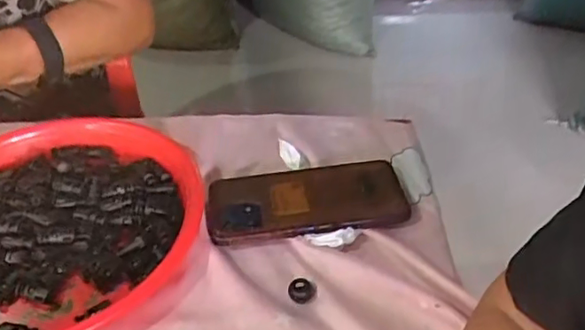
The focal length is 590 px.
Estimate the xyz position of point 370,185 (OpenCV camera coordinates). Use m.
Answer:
(0.066, 0.018, 0.505)

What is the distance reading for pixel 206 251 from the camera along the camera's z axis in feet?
1.519

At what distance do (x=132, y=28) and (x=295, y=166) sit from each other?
35.5 cm

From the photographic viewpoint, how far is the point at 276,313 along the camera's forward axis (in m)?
0.419

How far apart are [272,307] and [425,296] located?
109 mm

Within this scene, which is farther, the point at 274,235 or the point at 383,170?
the point at 383,170

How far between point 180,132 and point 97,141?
8.0 cm

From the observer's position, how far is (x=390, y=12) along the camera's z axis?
1882mm

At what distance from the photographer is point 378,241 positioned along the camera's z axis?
468mm

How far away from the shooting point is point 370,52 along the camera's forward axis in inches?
72.49

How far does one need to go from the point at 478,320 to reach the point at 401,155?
23.4cm

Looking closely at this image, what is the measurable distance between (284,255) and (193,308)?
0.083 meters

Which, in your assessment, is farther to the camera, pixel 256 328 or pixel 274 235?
pixel 274 235

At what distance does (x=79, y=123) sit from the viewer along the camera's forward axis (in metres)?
0.564

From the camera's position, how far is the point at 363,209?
0.488 metres

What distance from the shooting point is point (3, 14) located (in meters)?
0.679

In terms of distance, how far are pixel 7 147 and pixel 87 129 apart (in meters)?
0.077

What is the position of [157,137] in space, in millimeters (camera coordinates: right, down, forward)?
(-127, -25, 552)

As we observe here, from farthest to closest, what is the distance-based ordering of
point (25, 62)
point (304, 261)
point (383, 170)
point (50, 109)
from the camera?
point (50, 109) → point (25, 62) → point (383, 170) → point (304, 261)

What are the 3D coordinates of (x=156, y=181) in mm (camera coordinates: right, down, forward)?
(-121, 15, 526)

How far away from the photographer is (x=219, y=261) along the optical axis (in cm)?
45.7

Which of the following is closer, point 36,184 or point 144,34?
point 36,184

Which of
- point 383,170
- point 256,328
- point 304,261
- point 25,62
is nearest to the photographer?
point 256,328
